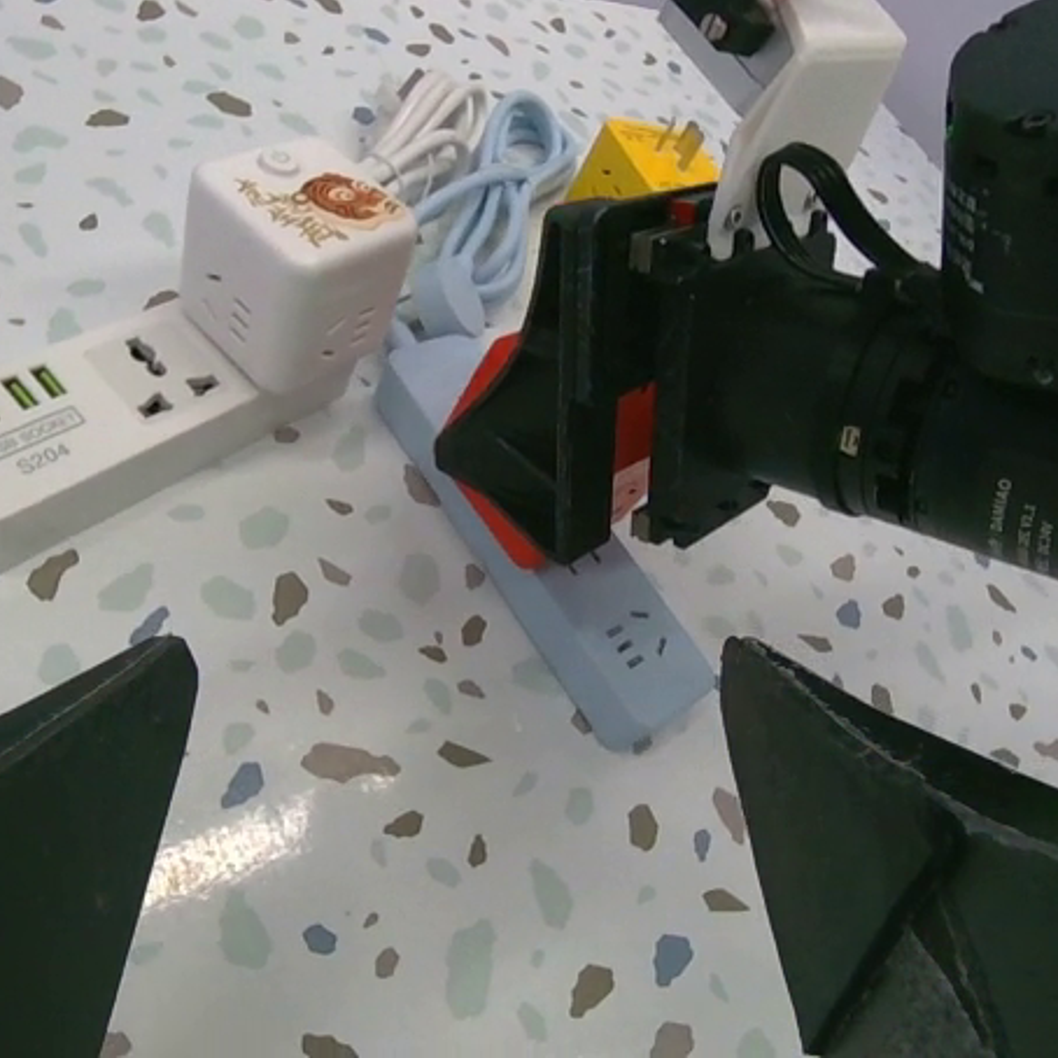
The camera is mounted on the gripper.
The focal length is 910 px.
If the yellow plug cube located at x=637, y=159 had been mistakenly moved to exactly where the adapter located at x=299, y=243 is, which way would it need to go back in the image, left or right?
right
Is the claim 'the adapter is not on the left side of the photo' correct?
no
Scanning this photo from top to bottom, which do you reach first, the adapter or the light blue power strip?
the adapter
